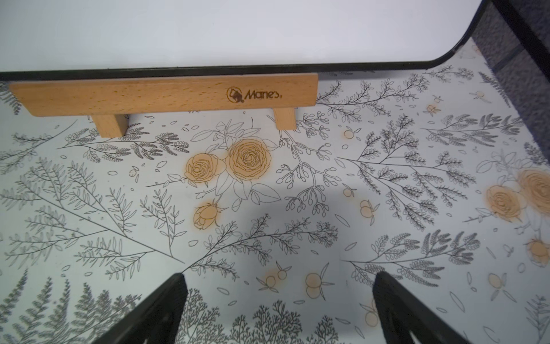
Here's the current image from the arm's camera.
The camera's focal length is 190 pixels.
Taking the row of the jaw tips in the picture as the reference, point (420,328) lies below it.
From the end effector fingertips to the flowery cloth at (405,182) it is 0.137 m.
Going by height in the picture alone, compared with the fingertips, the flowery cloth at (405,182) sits higher.
